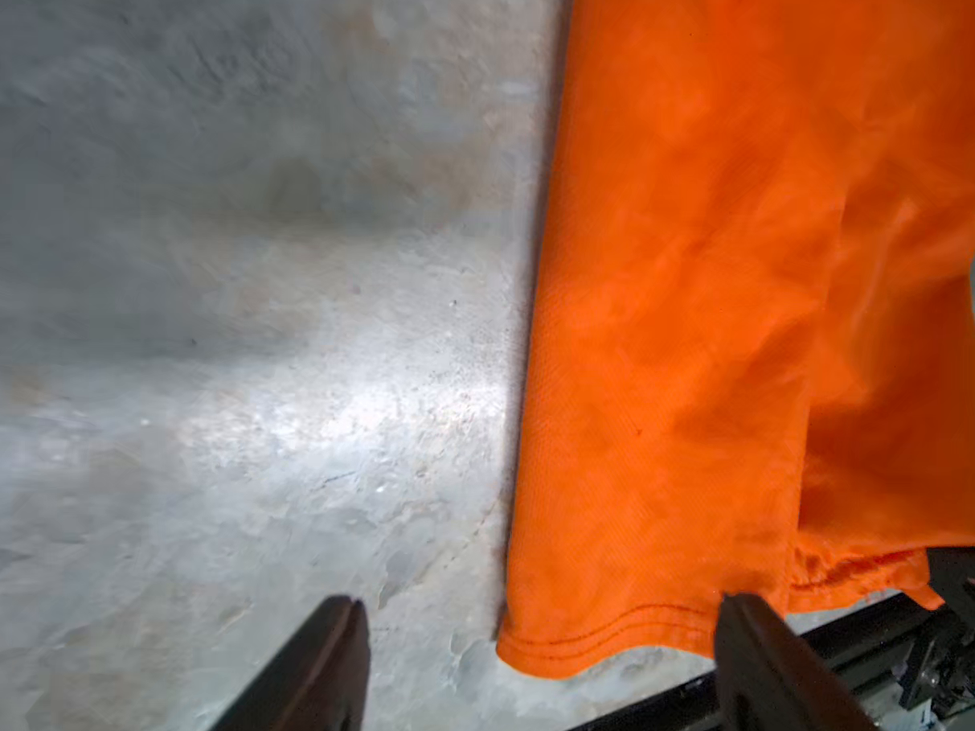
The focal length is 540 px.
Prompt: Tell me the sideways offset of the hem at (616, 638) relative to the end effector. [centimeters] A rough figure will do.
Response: 3 cm right

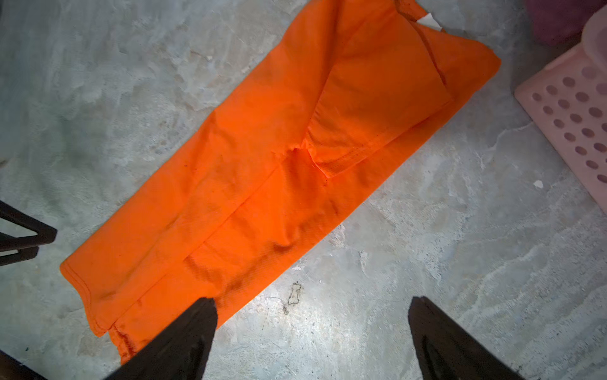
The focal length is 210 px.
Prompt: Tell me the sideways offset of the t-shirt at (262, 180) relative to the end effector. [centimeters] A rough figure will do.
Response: 6 cm left

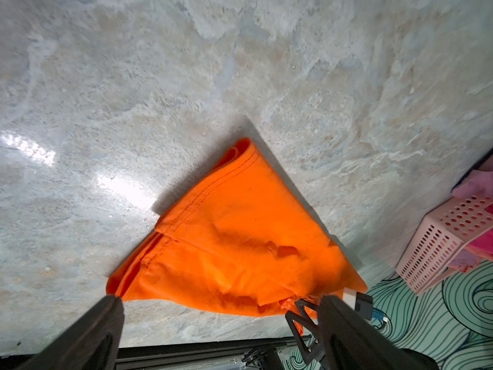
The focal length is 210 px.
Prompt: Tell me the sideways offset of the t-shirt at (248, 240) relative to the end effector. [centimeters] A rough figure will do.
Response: 3 cm right

